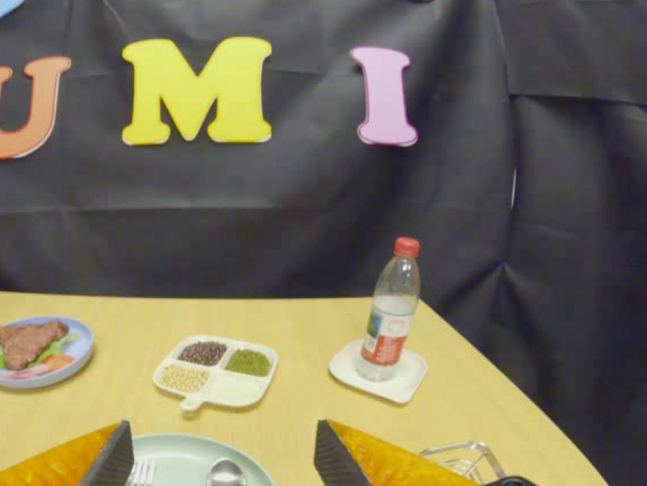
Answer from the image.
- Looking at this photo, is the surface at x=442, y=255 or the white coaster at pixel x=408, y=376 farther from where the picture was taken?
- the surface at x=442, y=255
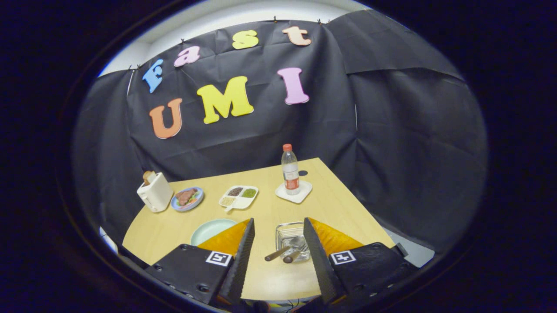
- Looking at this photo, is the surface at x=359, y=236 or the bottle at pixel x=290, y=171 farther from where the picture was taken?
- the bottle at pixel x=290, y=171
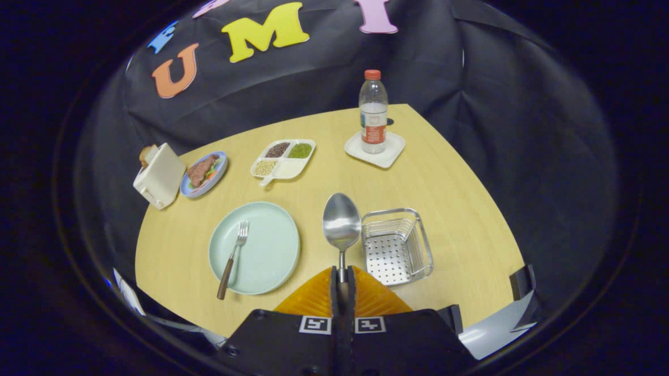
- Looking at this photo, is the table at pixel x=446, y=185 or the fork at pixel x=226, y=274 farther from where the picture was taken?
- the table
